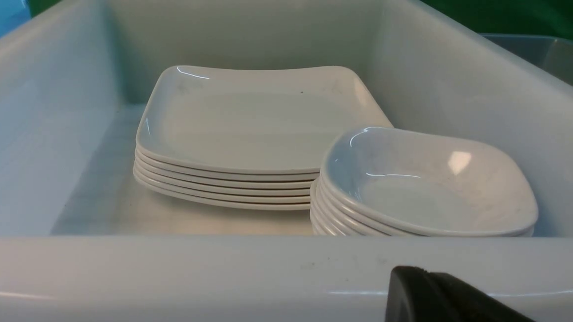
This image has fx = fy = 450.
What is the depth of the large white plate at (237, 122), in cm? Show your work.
True size ≈ 23.3 cm
Opposite edges: (141, 119), (388, 120)
Size in pixels = √((388 − 141)² + (120 − 119)²) = 247 px
Distance from the camera = focal length × true size / size in pixels = 450 × 23.3 / 247 = 42.4 cm
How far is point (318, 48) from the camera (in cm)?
56.3
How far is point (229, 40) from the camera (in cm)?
55.2
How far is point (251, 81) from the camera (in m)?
0.539
